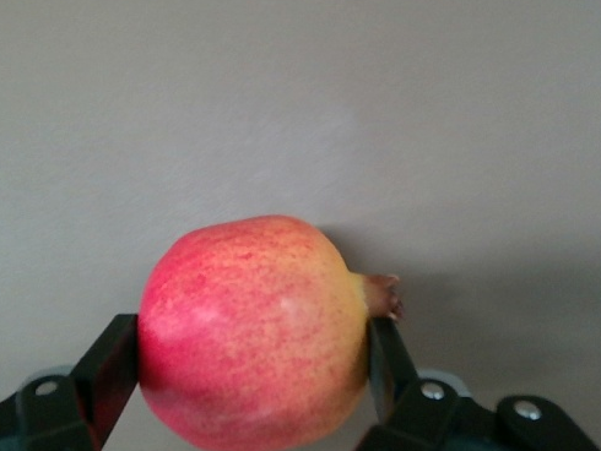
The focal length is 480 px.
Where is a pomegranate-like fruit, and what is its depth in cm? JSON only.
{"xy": [254, 314], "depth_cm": 12.6}
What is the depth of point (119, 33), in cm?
24.0
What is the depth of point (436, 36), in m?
0.212
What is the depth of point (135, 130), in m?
0.231
